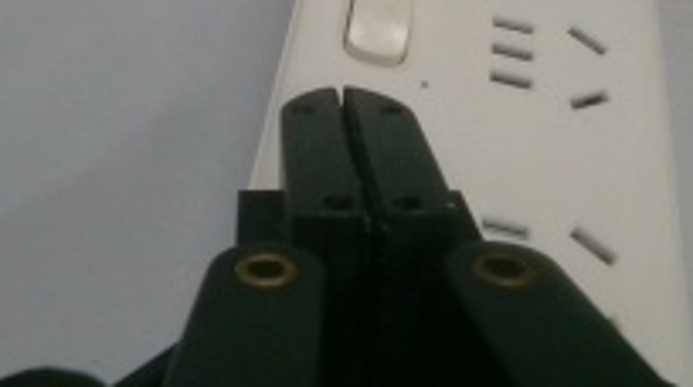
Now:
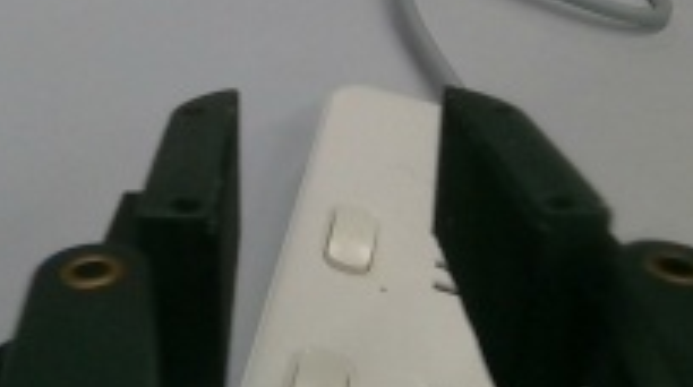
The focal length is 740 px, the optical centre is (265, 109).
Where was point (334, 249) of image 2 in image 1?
[357, 35]
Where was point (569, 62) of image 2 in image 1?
out of view
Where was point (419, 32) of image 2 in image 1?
out of view
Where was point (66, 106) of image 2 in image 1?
out of view
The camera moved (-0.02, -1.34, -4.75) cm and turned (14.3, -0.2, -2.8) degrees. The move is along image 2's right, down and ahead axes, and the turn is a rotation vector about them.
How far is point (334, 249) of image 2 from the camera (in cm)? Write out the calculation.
Match in image 1: (357, 35)
Lens distortion: small
Without the rotation = (357, 35) rotated by (-14.3, 0.2, 2.8) degrees = (359, 225)
Disparity in x = 359 - 334 = 25 px
Pixels from centre = 359 - 265 = 94 px
Depth = (focal length × move right - pixels from centre × move ahead) / disparity = (740 × (-0.02) - 94 × (-4.75)) / 25 = (-14.8 - (-446.5)) / 25 = 431.7 / 25 = 17.3 cm
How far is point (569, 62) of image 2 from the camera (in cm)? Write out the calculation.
Match in image 1: out of view, so can't triangulate
Estimated depth ≈ 29.4 cm
